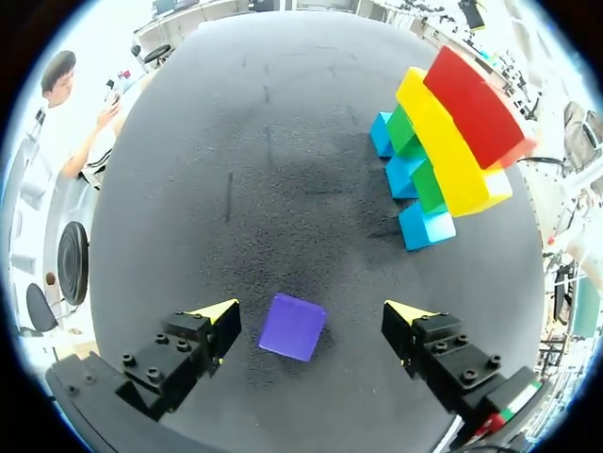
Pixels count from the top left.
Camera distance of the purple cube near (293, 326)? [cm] 9.7 cm
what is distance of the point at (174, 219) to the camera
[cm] 13.3 cm
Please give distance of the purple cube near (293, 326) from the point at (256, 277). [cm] 4.7 cm
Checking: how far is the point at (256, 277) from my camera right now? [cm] 13.0 cm
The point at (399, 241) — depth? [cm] 14.6 cm
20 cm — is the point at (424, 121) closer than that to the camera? yes
